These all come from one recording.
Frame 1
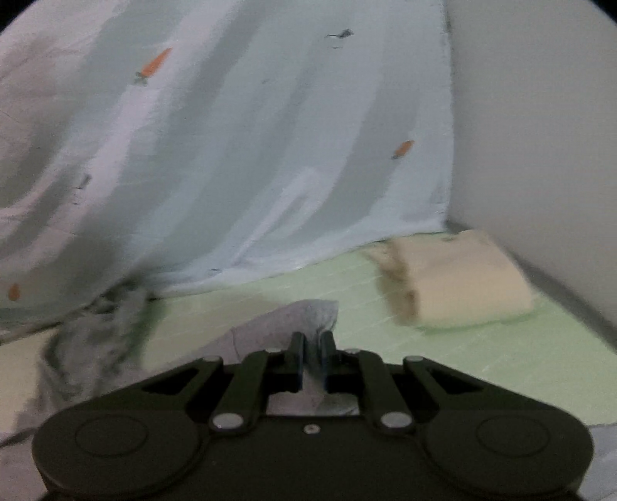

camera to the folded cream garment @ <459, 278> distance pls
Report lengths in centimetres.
30.5
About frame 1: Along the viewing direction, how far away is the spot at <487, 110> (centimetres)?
41.7
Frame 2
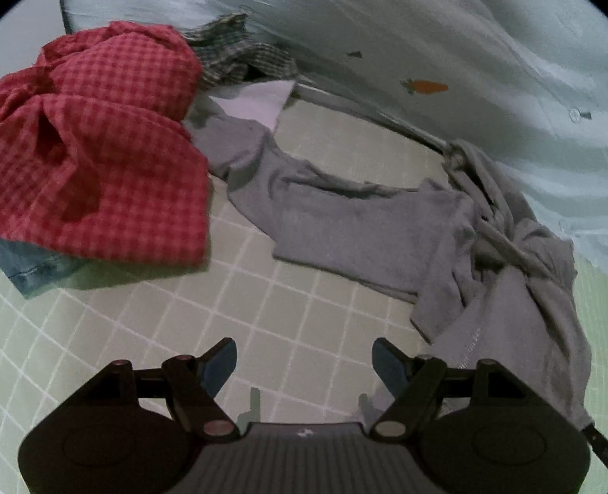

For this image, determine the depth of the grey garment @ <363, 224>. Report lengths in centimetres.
31.9
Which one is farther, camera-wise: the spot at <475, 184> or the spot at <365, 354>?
spot at <475, 184>
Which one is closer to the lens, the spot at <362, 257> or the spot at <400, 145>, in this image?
spot at <362, 257>
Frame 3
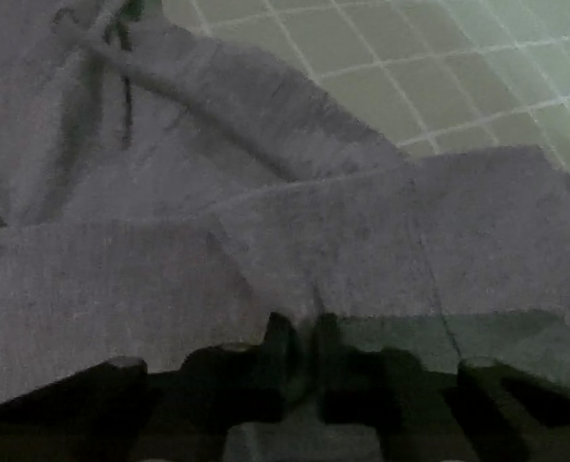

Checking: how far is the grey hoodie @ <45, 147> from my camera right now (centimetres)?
16.1
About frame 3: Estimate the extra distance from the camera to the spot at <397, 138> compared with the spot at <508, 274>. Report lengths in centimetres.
5.7
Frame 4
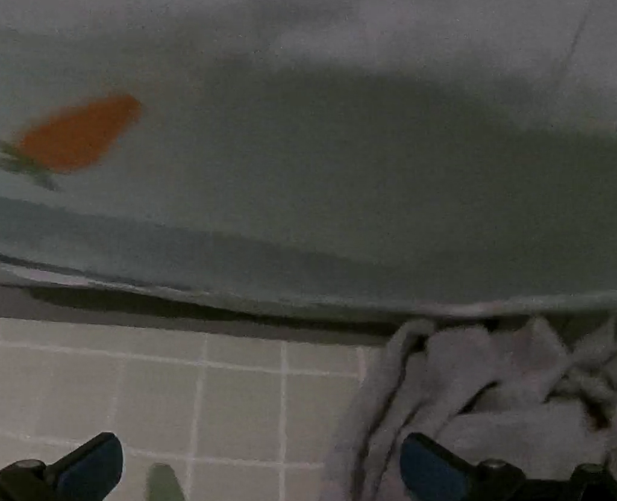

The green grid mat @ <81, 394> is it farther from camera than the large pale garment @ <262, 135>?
Yes.
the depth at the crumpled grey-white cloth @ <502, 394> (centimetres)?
17.1
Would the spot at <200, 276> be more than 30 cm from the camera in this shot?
No.
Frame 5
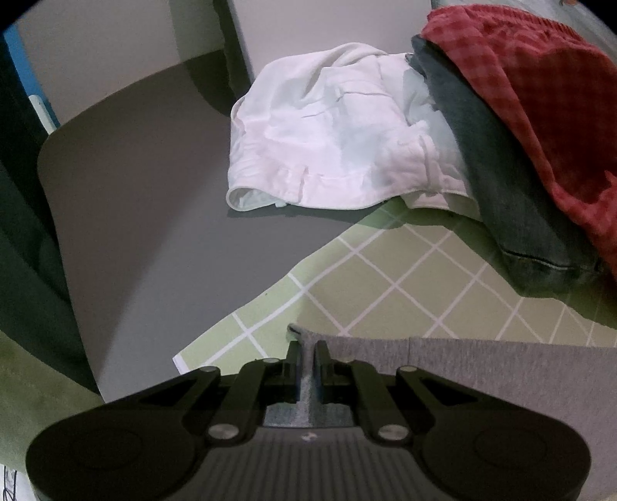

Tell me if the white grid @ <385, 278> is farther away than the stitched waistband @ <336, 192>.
No.
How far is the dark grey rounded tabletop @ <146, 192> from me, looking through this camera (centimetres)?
26.5
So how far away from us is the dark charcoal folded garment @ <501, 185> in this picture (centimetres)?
15.2
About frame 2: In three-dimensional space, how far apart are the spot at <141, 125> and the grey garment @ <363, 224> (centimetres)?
25.0
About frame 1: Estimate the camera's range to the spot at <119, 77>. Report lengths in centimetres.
27.0
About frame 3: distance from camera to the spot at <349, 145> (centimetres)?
20.0
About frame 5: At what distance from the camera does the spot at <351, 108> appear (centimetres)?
20.9
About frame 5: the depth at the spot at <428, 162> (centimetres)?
18.1
